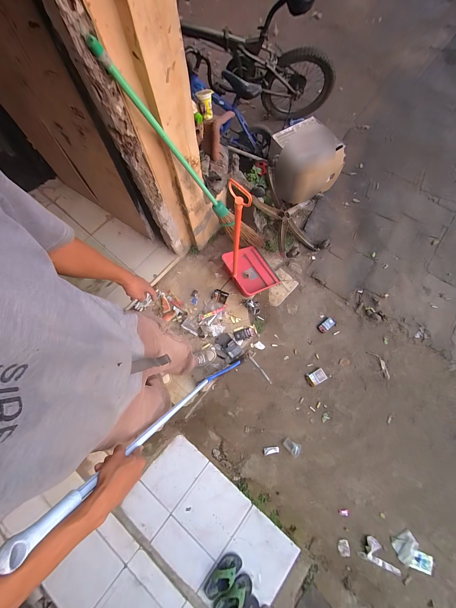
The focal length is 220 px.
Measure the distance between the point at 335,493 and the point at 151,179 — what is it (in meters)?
1.71

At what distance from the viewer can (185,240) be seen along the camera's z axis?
1.38 m

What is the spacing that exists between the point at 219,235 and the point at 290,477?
1.47m

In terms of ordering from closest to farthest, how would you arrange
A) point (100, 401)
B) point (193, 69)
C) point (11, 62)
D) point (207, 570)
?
point (100, 401) < point (11, 62) < point (207, 570) < point (193, 69)

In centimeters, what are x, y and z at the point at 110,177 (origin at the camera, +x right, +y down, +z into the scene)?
(-55.6, -59.9, 105.8)

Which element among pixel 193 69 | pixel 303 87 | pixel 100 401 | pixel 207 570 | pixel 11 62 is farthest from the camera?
pixel 303 87

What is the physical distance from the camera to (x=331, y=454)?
118.6 cm

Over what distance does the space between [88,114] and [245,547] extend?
1.91 meters

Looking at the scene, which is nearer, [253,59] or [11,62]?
[11,62]

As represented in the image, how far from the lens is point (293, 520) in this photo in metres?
1.12

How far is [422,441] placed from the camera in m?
1.19

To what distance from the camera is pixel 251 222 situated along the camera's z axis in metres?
1.39

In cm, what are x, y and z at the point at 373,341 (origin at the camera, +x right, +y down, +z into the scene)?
(87.6, 22.4, 134.2)

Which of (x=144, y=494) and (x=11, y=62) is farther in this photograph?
(x=144, y=494)

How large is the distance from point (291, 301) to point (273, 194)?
2.366 ft

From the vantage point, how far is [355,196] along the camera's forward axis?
1.57m

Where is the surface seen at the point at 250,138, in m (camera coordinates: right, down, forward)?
(0.145, -1.061, 1.436)

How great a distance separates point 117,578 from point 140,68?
190.6 cm

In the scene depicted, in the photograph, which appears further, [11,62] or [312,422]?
[312,422]

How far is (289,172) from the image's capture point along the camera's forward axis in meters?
1.36

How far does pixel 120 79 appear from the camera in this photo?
0.56m

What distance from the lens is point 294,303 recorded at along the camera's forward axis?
55.17 inches
